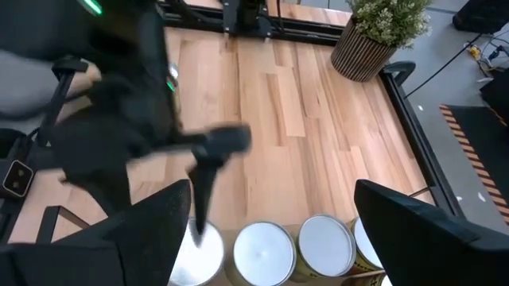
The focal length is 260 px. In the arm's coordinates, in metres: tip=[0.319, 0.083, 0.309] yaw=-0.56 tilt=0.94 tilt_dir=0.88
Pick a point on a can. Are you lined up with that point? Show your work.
Can: pixel (260, 261)
Spot straight below the gripper: (231, 258)
Gap right in the image ≈ 0.030 m
Gap up in the image ≈ -0.003 m
Image right, in the arm's axes = (cos(yaw), sin(yaw)) = (cos(-0.56), sin(-0.56)) = (0.847, -0.531)
Image up, in the arm's axes = (-sin(yaw), cos(yaw)) = (0.531, 0.847)
Move = gap right × image right + gap up × image up = 0.030 × (0.847, -0.531) + (-0.003) × (0.531, 0.847) = (0.024, -0.018) m
New position = tip + move = (0.319, 0.083) + (0.024, -0.018) = (0.343, 0.065) m
Length of the move = √(0.024² + (-0.018)²) = 0.030 m
Lined up (within 0.02 m)? 0.030 ≥ 0.02, so no
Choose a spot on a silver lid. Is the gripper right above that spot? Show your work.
Silver lid: pixel (326, 238)
Spot straight below the gripper: (231, 258)
Gap right in the image ≈ 0.108 m
Gap up in the image ≈ 0.024 m
Image right, in the arm's axes = (cos(yaw), sin(yaw)) = (cos(-0.56), sin(-0.56)) = (0.847, -0.531)
Image up, in the arm's axes = (-sin(yaw), cos(yaw)) = (0.531, 0.847)
Move = gap right × image right + gap up × image up = 0.108 × (0.847, -0.531) + 0.024 × (0.531, 0.847) = (0.104, -0.037) m
New position = tip + move = (0.319, 0.083) + (0.104, -0.037) = (0.423, 0.046) m
Length of the move = √(0.104² + (-0.037)²) = 0.110 m
Lined up (within 0.02 m)? 0.110 ≥ 0.02, so no
